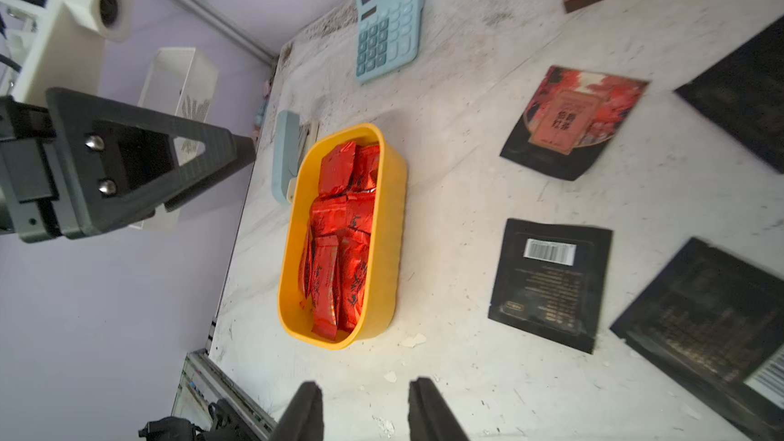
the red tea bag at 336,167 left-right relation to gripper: Left.
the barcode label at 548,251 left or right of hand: Right.
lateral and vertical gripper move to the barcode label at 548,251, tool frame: Right 6 inches, then down 2 inches.
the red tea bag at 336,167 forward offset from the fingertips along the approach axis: 12 inches.
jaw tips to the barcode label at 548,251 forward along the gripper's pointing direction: 6 inches.
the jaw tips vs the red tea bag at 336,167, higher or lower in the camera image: Lower.
